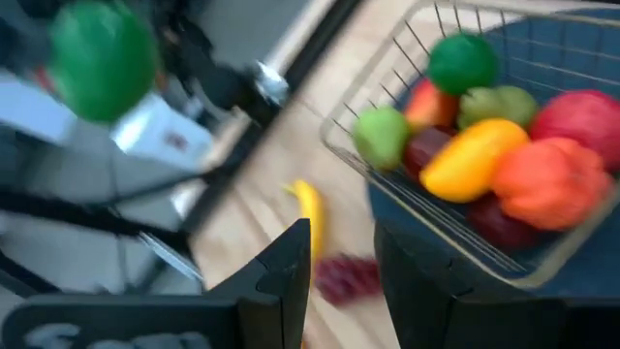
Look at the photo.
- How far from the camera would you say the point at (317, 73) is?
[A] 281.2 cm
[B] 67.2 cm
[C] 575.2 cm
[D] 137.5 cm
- [B]
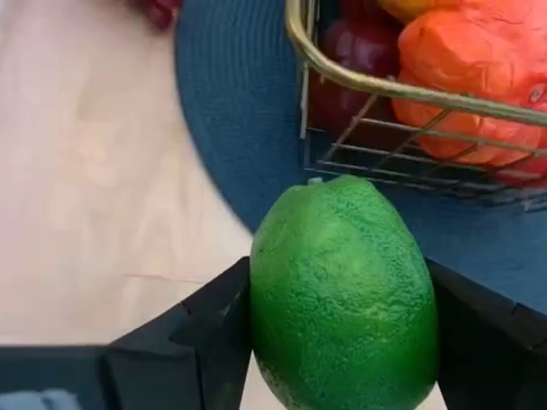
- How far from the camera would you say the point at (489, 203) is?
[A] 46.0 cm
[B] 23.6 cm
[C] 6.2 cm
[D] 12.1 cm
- [B]
